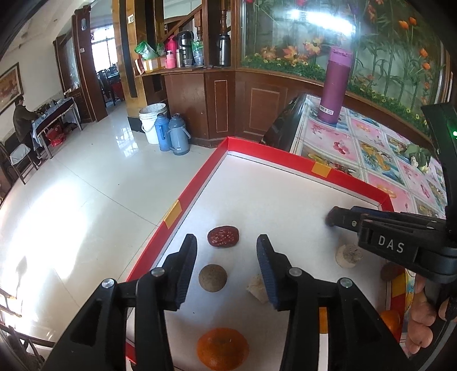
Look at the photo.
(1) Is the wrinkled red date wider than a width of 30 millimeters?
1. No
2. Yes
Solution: 1
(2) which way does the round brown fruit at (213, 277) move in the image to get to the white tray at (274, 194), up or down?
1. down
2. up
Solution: 2
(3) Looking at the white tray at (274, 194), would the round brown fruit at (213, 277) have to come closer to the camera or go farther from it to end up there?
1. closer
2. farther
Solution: 2
